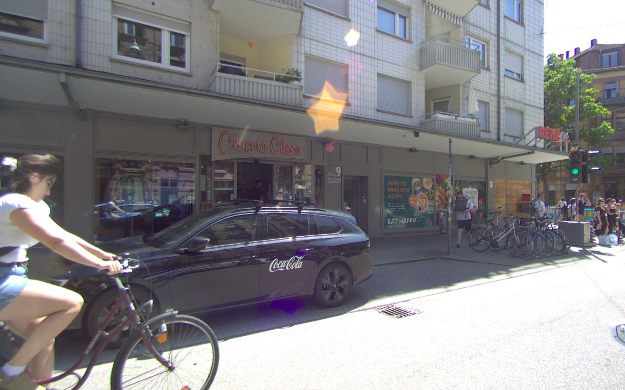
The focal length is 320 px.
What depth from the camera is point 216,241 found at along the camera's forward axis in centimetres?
381

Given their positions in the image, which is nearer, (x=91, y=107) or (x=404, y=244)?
(x=91, y=107)

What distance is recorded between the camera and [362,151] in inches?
461

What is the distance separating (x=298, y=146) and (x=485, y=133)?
383 inches

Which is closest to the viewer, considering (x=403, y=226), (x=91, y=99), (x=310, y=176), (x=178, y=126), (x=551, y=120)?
(x=91, y=99)

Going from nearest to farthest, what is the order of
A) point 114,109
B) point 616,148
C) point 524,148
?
point 114,109 < point 524,148 < point 616,148

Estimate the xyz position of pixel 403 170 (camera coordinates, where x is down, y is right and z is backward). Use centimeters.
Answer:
(-103, 350, -1269)

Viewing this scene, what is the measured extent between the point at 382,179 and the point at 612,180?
39354mm

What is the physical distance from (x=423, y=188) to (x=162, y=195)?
9.84 metres

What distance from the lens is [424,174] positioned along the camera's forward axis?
13251 millimetres

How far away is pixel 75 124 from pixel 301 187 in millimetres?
6570

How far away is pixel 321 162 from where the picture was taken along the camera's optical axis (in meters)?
10.7

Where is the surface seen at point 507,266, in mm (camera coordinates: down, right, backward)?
(1568, 4514, -7507)

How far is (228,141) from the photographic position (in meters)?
9.01

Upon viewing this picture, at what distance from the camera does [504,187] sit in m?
16.2

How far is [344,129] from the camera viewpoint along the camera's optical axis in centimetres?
1006

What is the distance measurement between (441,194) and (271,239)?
11212 millimetres

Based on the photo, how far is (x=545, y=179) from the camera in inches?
1683

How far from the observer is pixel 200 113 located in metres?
8.27

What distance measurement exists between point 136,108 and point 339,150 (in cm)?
618

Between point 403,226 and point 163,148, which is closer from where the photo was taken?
point 163,148

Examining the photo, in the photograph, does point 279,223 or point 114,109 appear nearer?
point 279,223

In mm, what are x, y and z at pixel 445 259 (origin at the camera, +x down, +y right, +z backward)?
(1548, 3379, -8306)
